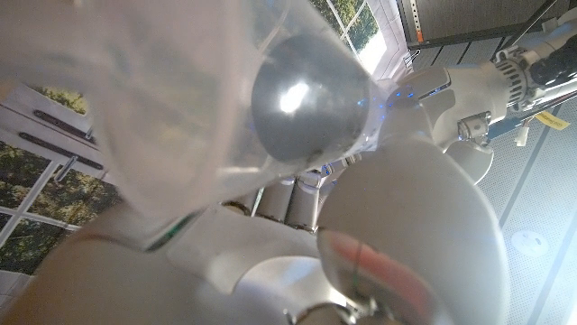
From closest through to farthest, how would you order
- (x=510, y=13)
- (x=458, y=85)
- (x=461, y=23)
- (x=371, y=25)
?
(x=458, y=85) → (x=371, y=25) → (x=510, y=13) → (x=461, y=23)

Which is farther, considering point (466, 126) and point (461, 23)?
point (461, 23)

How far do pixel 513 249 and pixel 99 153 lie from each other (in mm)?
1765

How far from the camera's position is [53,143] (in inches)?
15.62

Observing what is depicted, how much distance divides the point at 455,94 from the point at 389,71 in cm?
78.8

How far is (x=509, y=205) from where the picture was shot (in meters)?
1.157

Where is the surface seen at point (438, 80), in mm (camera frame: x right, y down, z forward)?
(151, -84, 207)

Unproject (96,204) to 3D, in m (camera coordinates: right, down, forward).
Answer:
(-0.448, 0.074, 0.462)

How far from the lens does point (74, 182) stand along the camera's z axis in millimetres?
430

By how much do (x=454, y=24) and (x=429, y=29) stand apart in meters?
0.182

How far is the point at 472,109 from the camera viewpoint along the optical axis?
20.6 centimetres

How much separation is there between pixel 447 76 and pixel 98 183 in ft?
2.141

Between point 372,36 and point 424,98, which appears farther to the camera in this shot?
point 372,36

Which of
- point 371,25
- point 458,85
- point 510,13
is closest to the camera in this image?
point 458,85

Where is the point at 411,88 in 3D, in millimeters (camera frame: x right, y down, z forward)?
(126, -80, 214)

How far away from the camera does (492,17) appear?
1.420 meters

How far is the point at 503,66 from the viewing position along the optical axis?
192 mm

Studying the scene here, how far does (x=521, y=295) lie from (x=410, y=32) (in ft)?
6.278

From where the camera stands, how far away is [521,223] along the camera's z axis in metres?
1.093

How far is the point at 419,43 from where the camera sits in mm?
1853

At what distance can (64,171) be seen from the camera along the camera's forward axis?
1.366 ft

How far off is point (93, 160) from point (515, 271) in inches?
68.94

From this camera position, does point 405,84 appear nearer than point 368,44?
Yes
